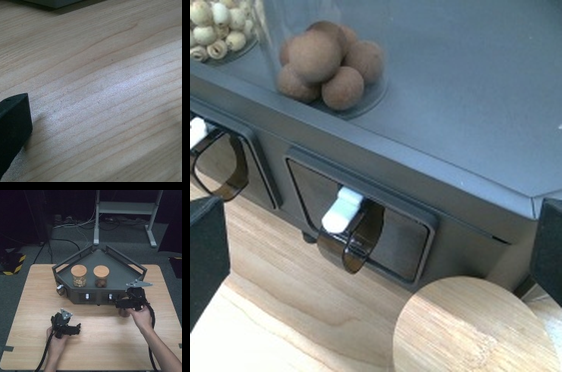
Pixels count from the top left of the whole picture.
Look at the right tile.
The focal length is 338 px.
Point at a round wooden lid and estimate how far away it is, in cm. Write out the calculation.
Pixel: (477, 326)
Endpoints: (397, 323), (544, 323)
Size in the image = 544 - 397 = 147 px
Real size ~ 6.3 cm
Depth = focal length * real size / size in the image = 338 * 6.3 / 147 = 14.5 cm
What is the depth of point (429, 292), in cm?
15.5
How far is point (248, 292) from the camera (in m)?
0.25
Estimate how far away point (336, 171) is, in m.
0.16
